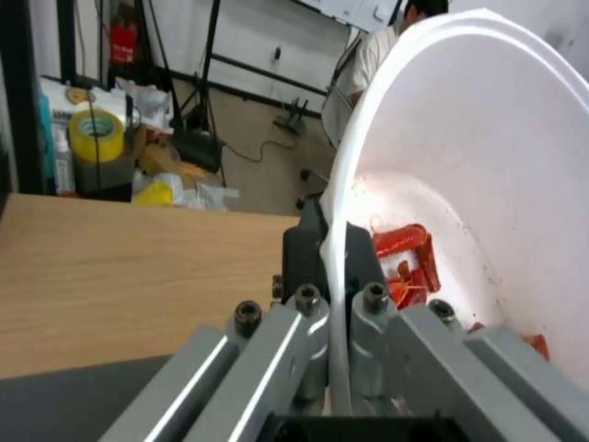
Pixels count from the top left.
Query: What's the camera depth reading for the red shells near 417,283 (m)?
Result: 0.21
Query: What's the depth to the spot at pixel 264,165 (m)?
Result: 2.51
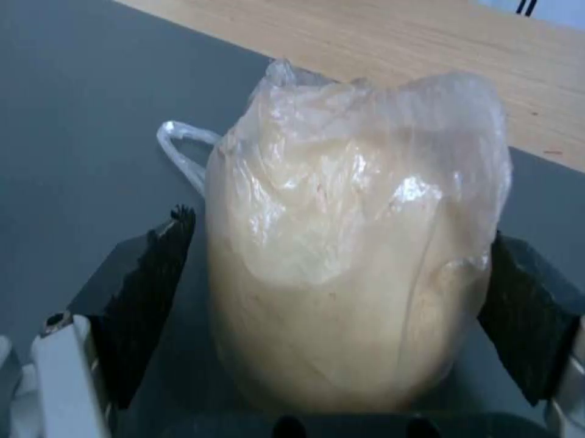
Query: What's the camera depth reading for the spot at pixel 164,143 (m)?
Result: 0.14
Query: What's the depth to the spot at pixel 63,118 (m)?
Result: 0.15
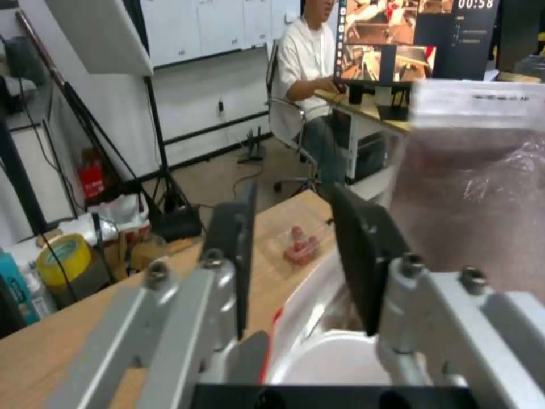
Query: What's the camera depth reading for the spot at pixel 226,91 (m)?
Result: 2.91
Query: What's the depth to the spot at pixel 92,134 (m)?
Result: 2.23
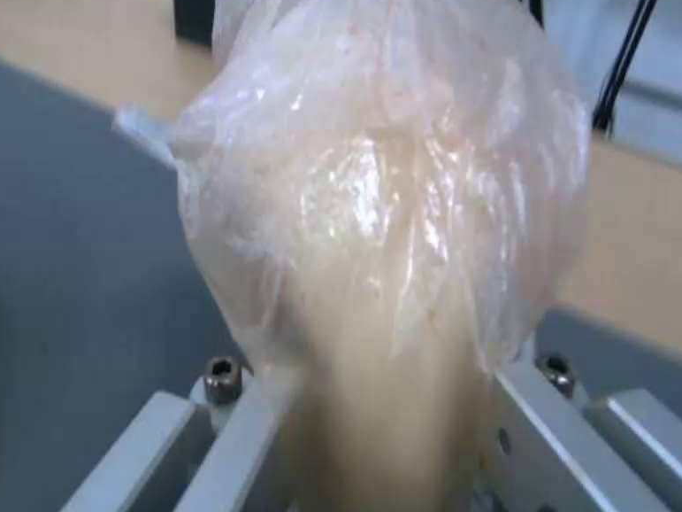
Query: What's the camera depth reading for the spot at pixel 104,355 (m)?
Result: 0.21
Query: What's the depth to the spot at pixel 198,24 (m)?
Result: 0.46
